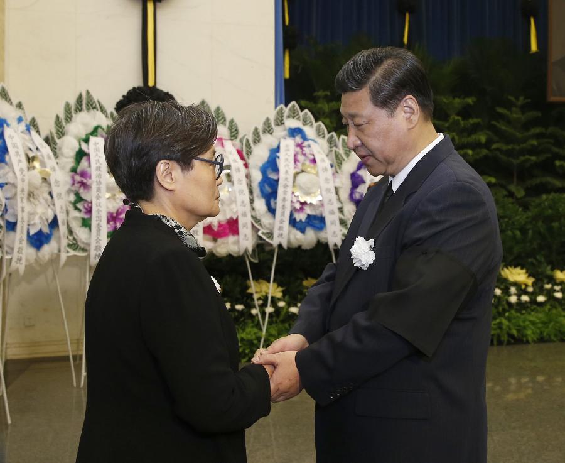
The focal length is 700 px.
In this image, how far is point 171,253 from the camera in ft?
4.63

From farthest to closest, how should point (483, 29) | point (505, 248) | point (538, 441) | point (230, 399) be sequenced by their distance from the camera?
1. point (483, 29)
2. point (505, 248)
3. point (538, 441)
4. point (230, 399)

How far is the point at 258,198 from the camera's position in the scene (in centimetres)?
444

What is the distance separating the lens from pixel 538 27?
970 centimetres

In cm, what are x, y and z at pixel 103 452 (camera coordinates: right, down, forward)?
(-37, 46, 145)

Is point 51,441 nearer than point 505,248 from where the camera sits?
Yes

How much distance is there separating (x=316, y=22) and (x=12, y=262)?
6.29 meters

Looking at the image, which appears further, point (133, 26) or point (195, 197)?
point (133, 26)

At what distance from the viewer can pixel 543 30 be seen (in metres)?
9.70

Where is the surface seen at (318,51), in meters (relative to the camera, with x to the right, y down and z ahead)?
(0.45, -2.27, 8.80)

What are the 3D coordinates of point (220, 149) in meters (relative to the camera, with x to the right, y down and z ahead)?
(-0.39, -0.51, 4.37)

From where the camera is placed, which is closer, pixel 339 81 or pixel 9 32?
pixel 339 81

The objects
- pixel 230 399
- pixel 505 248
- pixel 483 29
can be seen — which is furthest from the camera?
pixel 483 29

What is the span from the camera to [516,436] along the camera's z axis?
143 inches

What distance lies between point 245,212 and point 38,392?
5.80ft

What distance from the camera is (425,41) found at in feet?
30.9

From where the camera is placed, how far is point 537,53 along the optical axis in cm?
945

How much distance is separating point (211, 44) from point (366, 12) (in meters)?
4.20

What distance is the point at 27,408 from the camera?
13.7 feet

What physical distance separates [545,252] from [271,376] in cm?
541

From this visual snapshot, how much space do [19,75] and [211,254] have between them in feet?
6.46

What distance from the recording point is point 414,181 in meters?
1.86

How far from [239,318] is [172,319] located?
4355 millimetres
